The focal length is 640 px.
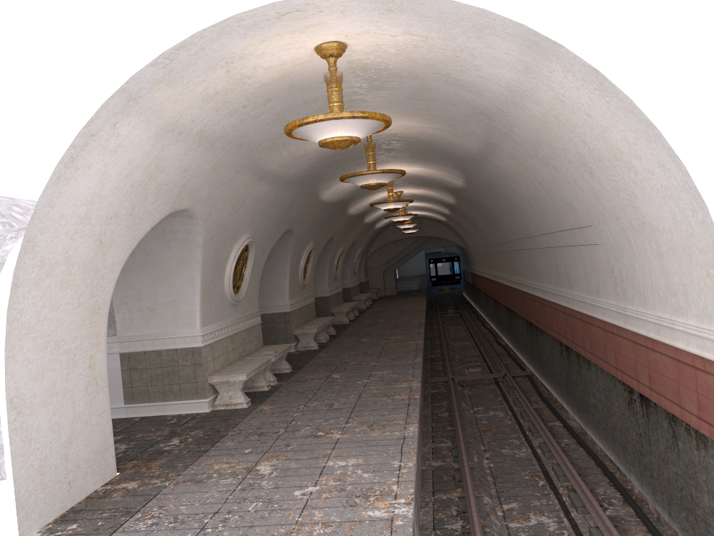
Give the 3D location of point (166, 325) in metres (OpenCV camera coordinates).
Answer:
(-2.83, 0.86, 9.46)

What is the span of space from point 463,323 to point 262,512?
23557 mm

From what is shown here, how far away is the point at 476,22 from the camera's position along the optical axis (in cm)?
492

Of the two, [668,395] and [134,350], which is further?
[134,350]

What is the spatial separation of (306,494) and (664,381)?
11.7ft

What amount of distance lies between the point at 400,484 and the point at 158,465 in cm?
283

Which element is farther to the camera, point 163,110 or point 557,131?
point 557,131

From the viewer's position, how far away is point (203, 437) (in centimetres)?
791

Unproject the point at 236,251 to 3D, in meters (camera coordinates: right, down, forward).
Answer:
(-1.99, -0.27, 10.49)

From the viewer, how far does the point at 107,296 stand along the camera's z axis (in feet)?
21.9

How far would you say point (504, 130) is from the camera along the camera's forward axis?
7.76 metres

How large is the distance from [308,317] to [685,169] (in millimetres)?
13672

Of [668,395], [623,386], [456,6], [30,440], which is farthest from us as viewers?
[623,386]

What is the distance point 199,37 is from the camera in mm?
4948

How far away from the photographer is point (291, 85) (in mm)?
6830

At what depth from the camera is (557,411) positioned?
11269 mm

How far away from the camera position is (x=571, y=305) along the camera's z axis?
989cm

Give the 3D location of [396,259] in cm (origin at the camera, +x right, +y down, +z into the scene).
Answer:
(219, -50, 3524)

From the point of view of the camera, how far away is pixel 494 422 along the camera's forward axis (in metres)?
11.6

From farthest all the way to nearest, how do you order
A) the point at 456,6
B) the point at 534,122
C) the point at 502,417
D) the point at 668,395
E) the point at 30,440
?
the point at 502,417 > the point at 534,122 > the point at 668,395 > the point at 30,440 > the point at 456,6

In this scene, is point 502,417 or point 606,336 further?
point 502,417

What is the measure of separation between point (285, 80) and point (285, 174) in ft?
12.7

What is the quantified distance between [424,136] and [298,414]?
4.76 m
